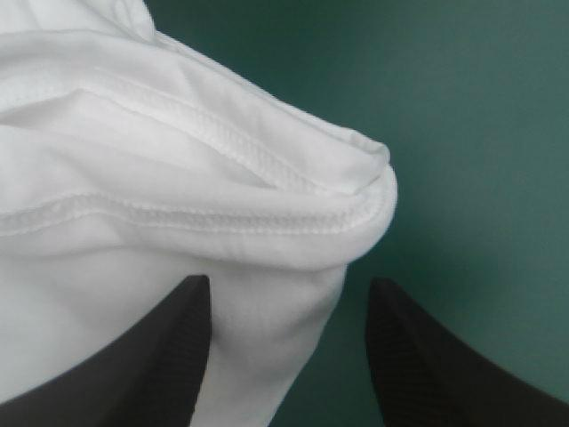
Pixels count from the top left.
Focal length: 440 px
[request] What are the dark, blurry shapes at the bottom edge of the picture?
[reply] They look like the two fingers of the gripper.
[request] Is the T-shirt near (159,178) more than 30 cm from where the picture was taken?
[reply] no
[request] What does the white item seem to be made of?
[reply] Soft, thin fabric
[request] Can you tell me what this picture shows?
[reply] A close-up of a white, folded piece of fabric with stitched hems lying on a dark green surface, with two dark, blurry gripper fingers at the bottom.
